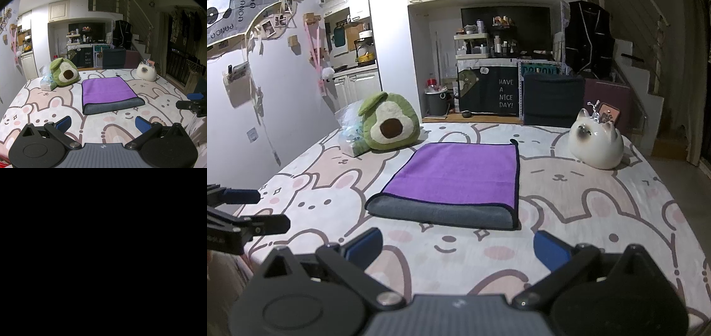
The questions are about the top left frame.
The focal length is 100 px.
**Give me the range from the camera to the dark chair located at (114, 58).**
Around 140.0 cm.

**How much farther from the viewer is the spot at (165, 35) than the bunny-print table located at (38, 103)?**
Around 170.6 cm deeper.

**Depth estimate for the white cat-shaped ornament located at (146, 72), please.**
Somewhere near 66.0 cm.

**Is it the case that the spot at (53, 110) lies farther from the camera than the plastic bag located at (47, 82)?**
No.

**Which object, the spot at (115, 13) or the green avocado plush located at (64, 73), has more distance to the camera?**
The spot at (115, 13) lies farther out.

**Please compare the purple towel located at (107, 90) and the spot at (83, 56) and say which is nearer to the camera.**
The purple towel located at (107, 90) sits closer.

